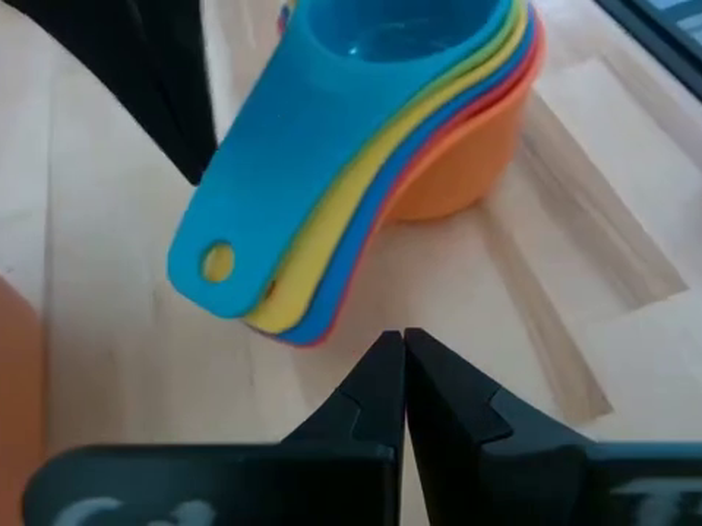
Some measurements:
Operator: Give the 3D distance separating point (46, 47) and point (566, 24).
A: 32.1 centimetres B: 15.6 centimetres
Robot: A
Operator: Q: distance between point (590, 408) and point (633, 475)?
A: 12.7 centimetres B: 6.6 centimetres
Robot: A
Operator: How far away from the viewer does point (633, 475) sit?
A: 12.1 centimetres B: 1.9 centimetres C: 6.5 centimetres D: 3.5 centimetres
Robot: D
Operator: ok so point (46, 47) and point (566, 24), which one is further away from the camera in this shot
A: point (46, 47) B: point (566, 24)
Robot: A
